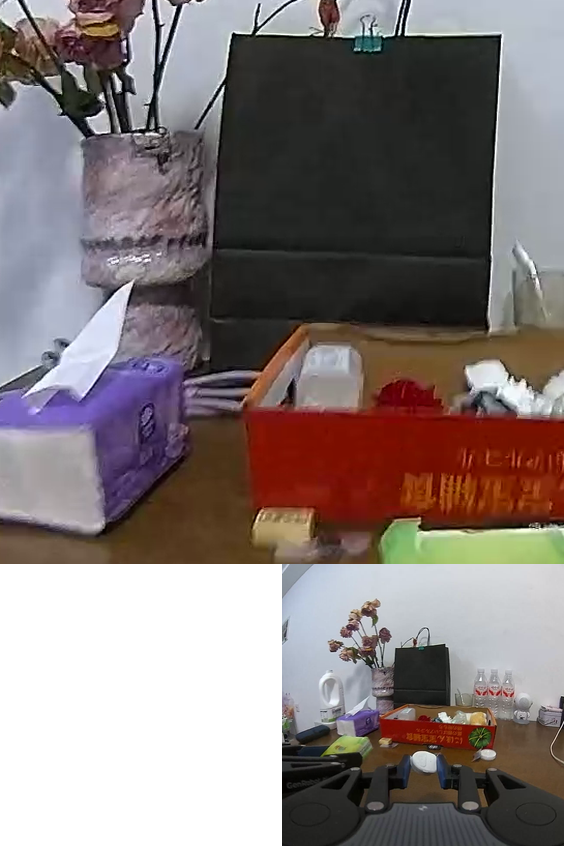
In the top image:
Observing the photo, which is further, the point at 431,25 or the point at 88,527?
the point at 431,25

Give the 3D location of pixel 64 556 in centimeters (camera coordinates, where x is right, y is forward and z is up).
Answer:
(-12.9, 40.5, -14.5)

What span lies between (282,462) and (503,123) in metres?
0.48

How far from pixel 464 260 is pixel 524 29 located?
0.27m

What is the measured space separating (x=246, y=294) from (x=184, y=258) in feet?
0.26

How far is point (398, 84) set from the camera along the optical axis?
0.68m

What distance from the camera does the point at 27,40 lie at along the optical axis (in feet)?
2.34

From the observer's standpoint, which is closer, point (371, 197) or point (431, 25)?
point (371, 197)

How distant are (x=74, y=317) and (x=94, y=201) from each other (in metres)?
0.21

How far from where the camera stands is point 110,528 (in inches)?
17.29

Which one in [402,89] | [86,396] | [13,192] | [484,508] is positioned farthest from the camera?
[13,192]

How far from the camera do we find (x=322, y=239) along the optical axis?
2.304ft

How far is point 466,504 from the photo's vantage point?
1.349 ft

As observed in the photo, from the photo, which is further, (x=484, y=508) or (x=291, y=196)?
(x=291, y=196)

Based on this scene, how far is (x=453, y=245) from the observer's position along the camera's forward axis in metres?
0.67

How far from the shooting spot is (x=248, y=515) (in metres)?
0.45

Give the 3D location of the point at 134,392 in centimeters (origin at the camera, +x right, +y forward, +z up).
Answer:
(-9.3, 47.4, -6.4)

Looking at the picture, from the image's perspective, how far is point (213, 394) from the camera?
2.255ft

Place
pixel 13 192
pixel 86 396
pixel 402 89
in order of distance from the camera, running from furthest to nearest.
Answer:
1. pixel 13 192
2. pixel 402 89
3. pixel 86 396

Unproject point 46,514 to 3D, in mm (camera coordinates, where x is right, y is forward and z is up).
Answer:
(-147, 436, -129)

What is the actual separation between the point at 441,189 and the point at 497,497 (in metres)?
0.34

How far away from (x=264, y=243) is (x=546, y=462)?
0.38 metres

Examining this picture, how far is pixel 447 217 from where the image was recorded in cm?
67.4
